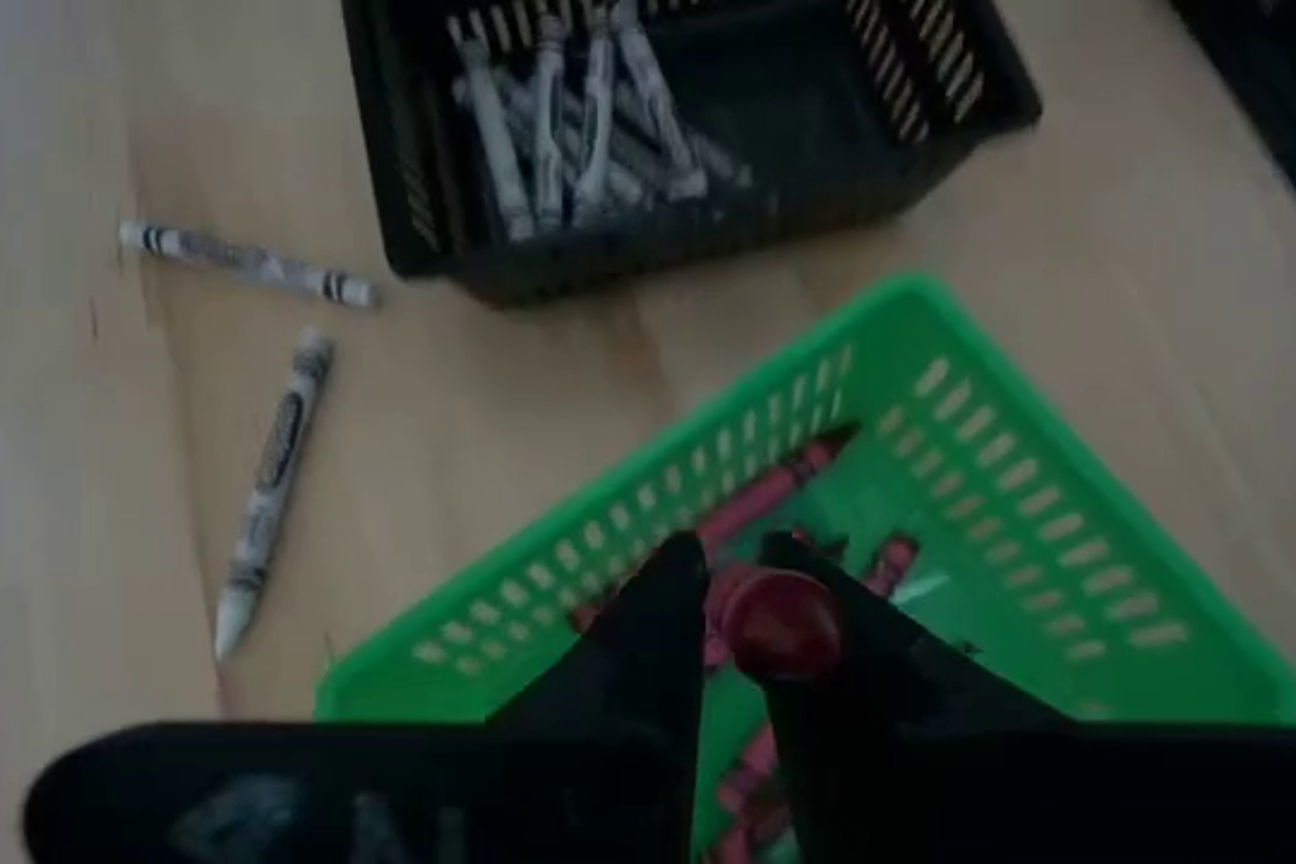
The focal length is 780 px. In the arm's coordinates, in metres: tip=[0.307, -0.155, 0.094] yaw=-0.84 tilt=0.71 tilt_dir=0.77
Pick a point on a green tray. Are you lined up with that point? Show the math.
Green tray: at (1054, 579)
Spot straight below the gripper: (716, 647)
Offset right in the image ≈ 0.078 m
Offset up in the image ≈ 0.012 m
Image right, in the arm's axes = (cos(yaw), sin(yaw)) = (cos(-0.84), sin(-0.84)) = (0.667, -0.745)
Image up, in the arm's axes = (-sin(yaw), cos(yaw)) = (0.745, 0.667)
Move = offset right × image right + offset up × image up = 0.078 × (0.667, -0.745) + 0.012 × (0.745, 0.667) = (0.061, -0.050) m
New position = tip + move = (0.307, -0.155) + (0.061, -0.050) = (0.368, -0.205) m
Length of the move = √(0.061² + (-0.050)²) = 0.079 m
Lined up (within 0.02 m)? 0.079 ≥ 0.02, so no
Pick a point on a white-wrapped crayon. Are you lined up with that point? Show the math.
White-wrapped crayon: at (639, 51)
Spot straight below the gripper: (716, 647)
Offset right in the image ≈ -0.020 m
Offset up in the image ≈ 0.162 m
Image right, in the arm's axes = (cos(yaw), sin(yaw)) = (cos(-0.84), sin(-0.84)) = (0.667, -0.745)
Image up, in the arm's axes = (-sin(yaw), cos(yaw)) = (0.745, 0.667)
Move = offset right × image right + offset up × image up = -0.020 × (0.667, -0.745) + 0.162 × (0.745, 0.667) = (0.107, 0.123) m
New position = tip + move = (0.307, -0.155) + (0.107, 0.123) = (0.414, -0.032) m
Length of the move = √(0.107² + 0.123²) = 0.163 m
Lined up (within 0.02 m)? 0.163 ≥ 0.02, so no
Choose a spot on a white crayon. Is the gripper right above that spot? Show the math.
White crayon: at (190, 248)
Spot straight below the gripper: (716, 647)
Offset right in the image ≈ -0.156 m
Offset up in the image ≈ 0.115 m
Image right, in the arm's axes = (cos(yaw), sin(yaw)) = (cos(-0.84), sin(-0.84)) = (0.667, -0.745)
Image up, in the arm's axes = (-sin(yaw), cos(yaw)) = (0.745, 0.667)
Move = offset right × image right + offset up × image up = -0.156 × (0.667, -0.745) + 0.115 × (0.745, 0.667) = (-0.018, 0.193) m
New position = tip + move = (0.307, -0.155) + (-0.018, 0.193) = (0.289, 0.038) m
Length of the move = √((-0.018)² + 0.193²) = 0.194 m
Lined up (within 0.02 m)? 0.194 ≥ 0.02, so no
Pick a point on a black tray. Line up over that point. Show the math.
Black tray: at (846, 92)
Spot straight below the gripper: (716, 647)
Offset right in the image ≈ 0.044 m
Offset up in the image ≈ 0.167 m
Image right, in the arm's axes = (cos(yaw), sin(yaw)) = (cos(-0.84), sin(-0.84)) = (0.667, -0.745)
Image up, in the arm's axes = (-sin(yaw), cos(yaw)) = (0.745, 0.667)
Move = offset right × image right + offset up × image up = 0.044 × (0.667, -0.745) + 0.167 × (0.745, 0.667) = (0.154, 0.079) m
New position = tip + move = (0.307, -0.155) + (0.154, 0.079) = (0.461, -0.076) m
Length of the move = √(0.154² + 0.079²) = 0.173 m
Lined up to begin with (within 0.02 m)? 0.173 ≥ 0.02, so no
